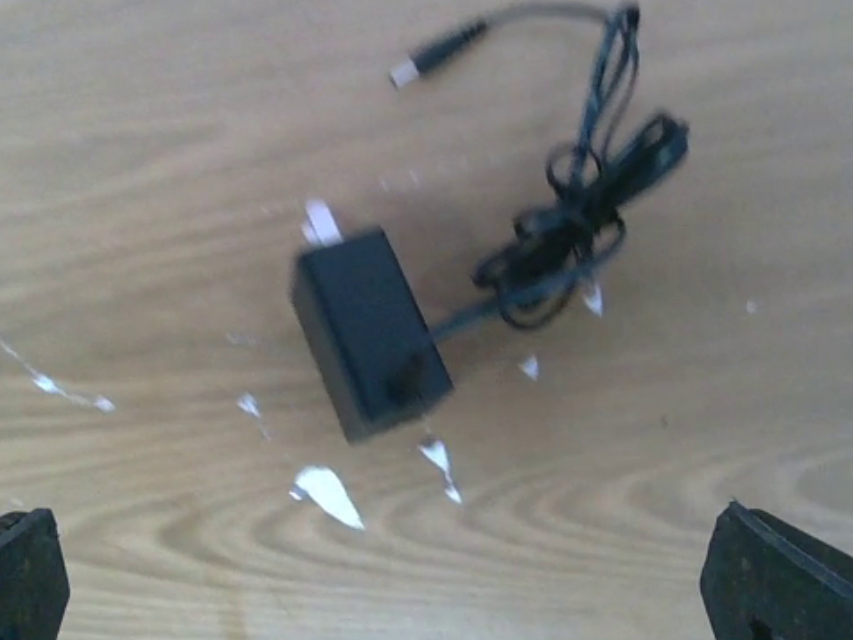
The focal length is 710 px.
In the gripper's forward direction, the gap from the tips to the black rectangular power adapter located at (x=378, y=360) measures 8.2 cm.
